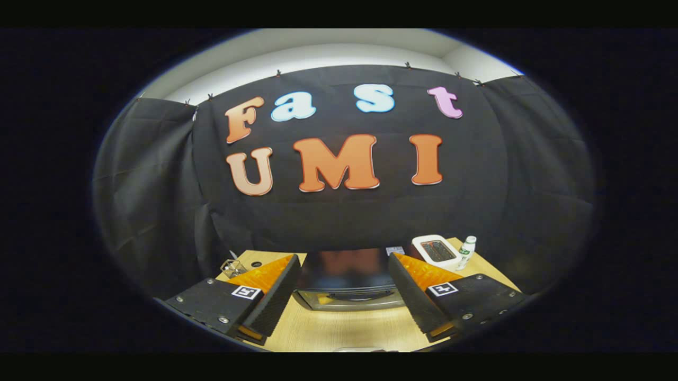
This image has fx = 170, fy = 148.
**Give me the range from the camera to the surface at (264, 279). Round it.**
~10cm

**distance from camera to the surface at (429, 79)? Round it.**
~61cm

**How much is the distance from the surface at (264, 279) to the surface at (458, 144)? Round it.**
~97cm

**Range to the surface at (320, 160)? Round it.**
~78cm

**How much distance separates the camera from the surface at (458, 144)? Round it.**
~71cm

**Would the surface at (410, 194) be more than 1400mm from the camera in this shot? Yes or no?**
no

